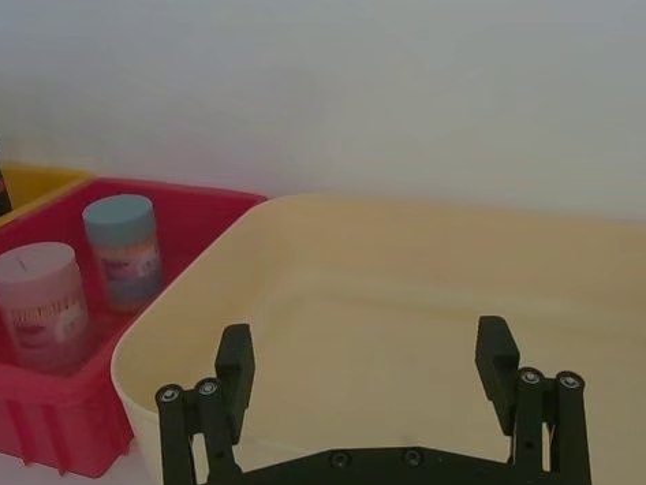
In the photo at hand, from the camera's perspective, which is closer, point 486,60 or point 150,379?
point 150,379

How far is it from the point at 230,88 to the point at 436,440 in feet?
0.997

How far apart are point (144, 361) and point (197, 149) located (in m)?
0.233

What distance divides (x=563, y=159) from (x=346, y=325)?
0.653 ft

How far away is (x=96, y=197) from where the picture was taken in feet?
1.596

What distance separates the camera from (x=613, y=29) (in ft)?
1.093

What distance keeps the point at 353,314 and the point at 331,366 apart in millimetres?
55

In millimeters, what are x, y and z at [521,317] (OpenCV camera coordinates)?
(149, 56, 401)

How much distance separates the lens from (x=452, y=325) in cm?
39.9

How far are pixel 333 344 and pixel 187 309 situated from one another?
0.364ft

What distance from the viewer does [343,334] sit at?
0.397 m

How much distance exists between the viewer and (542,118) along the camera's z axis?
14.58 inches

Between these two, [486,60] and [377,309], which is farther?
[377,309]

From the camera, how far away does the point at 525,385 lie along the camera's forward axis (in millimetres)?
147

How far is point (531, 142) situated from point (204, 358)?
27.1 cm

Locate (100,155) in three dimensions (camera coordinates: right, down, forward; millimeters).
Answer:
(-209, -83, 507)

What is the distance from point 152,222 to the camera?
403mm

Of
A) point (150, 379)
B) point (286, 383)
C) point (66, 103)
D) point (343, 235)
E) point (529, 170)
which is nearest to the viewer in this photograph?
point (150, 379)

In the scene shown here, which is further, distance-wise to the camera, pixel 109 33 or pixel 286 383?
pixel 109 33

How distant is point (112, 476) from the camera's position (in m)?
0.301

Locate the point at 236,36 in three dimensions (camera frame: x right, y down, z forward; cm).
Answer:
(-6.7, -16.1, 41.3)

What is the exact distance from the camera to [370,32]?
380 millimetres

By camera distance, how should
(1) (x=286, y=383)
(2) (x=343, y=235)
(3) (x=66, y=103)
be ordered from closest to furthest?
(1) (x=286, y=383) < (2) (x=343, y=235) < (3) (x=66, y=103)
